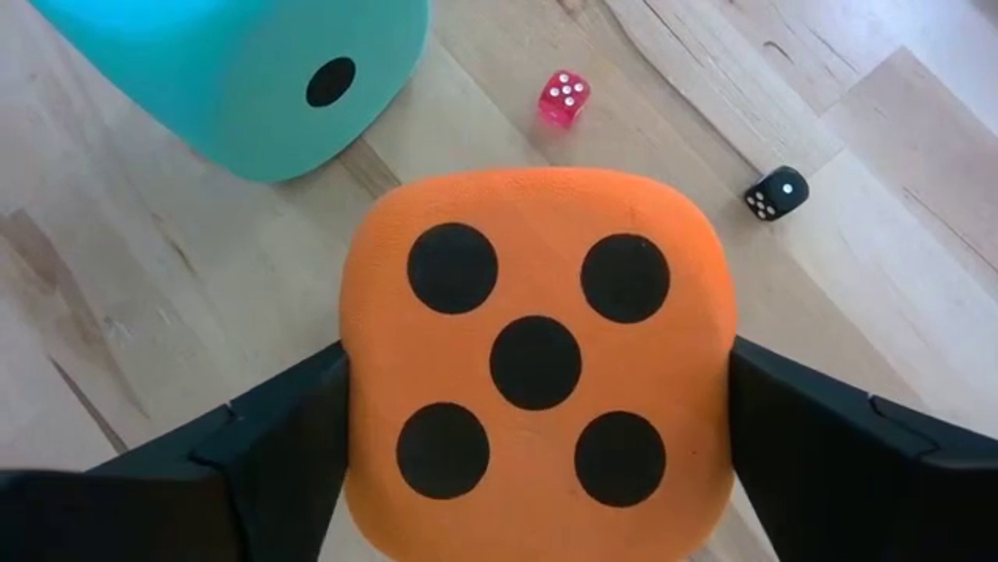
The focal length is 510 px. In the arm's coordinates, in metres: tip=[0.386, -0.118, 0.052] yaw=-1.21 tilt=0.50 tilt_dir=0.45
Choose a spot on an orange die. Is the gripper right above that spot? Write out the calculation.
Orange die: pixel (535, 367)
Spot straight below the gripper: (545, 365)
Offset right in the image ≈ -0.002 m
Offset up in the image ≈ 0.000 m
Image right, in the arm's axes = (cos(yaw), sin(yaw)) = (cos(-1.21), sin(-1.21)) = (0.353, -0.936)
Image up, in the arm's axes = (-sin(yaw), cos(yaw)) = (0.936, 0.353)
Move = offset right × image right + offset up × image up = -0.002 × (0.353, -0.936) + 0.000 × (0.936, 0.353) = (-0.001, 0.002) m
Goal = tip + move = (0.386, -0.118) + (-0.001, 0.002) = (0.385, -0.116) m
Length of the move = √((-0.001)² + 0.002²) = 0.002 m
Lined up (within 0.02 m)? 0.002 < 0.02, so yes
